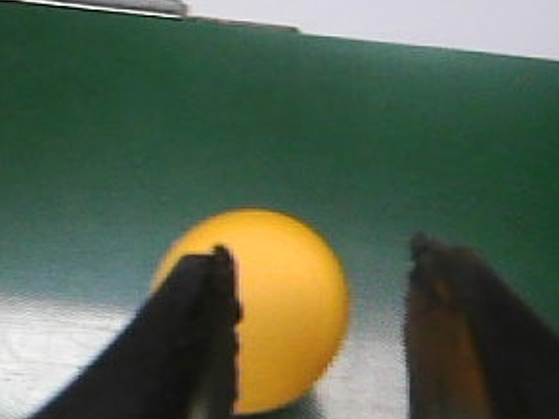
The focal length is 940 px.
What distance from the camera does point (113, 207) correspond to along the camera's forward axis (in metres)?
0.26

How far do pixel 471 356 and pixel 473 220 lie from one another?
17.1cm

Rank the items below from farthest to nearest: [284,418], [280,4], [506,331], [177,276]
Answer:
[280,4] > [284,418] > [177,276] > [506,331]

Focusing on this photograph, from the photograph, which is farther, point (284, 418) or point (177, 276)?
point (284, 418)

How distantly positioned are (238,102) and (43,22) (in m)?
0.06

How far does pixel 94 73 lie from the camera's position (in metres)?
0.26

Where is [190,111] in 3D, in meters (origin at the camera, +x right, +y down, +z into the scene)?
(-0.025, -0.027, 0.264)

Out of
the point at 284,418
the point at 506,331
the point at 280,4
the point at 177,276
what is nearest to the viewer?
the point at 506,331

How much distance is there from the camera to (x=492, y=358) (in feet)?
0.29

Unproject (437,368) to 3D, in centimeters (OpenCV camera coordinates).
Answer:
(1.8, 1.8, 11.2)

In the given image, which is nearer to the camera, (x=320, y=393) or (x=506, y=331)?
(x=506, y=331)

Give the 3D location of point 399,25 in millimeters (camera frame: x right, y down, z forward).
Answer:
(44, -68, 341)

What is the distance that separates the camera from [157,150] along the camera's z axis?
262 millimetres

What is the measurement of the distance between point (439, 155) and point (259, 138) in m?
0.05

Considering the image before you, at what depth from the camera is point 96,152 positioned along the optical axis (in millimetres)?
261

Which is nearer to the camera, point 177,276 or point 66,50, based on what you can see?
point 177,276

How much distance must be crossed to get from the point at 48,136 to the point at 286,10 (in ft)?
0.38

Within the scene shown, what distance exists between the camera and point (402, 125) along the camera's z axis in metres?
0.27

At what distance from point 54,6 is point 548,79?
0.14 metres

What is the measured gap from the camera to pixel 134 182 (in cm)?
26.0

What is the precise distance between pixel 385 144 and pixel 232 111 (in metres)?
0.04

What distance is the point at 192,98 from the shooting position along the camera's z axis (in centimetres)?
26.4

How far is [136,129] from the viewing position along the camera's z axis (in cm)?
26.2
